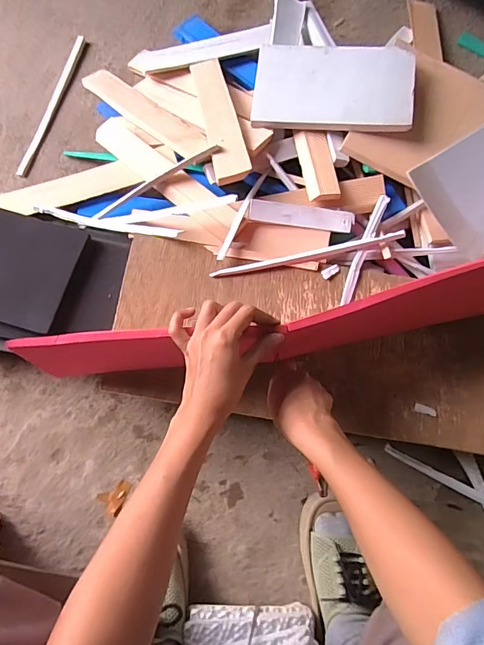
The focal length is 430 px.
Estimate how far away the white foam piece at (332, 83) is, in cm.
62.7
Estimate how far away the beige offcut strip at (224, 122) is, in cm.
64.7
